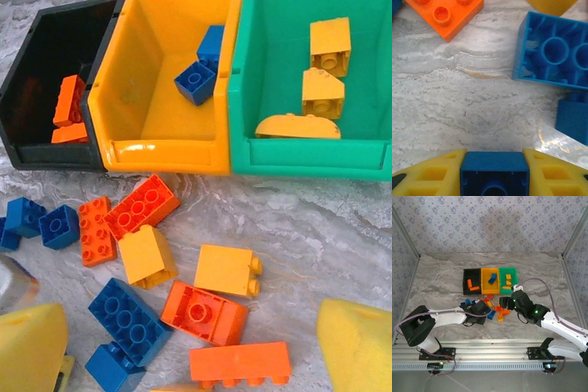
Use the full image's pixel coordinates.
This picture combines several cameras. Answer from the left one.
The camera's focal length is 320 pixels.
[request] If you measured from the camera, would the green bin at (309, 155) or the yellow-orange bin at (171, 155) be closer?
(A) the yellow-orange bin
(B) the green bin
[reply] (B) the green bin
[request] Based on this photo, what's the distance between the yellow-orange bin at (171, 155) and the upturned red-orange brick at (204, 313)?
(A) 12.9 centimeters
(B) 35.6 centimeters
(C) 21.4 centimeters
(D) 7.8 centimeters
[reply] (A) 12.9 centimeters
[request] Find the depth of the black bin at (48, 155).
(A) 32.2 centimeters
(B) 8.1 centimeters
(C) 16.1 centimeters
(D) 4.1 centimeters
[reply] (A) 32.2 centimeters
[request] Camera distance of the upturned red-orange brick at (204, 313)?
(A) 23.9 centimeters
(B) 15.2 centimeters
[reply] (A) 23.9 centimeters
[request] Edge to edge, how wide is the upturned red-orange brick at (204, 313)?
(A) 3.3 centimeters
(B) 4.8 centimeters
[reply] (A) 3.3 centimeters
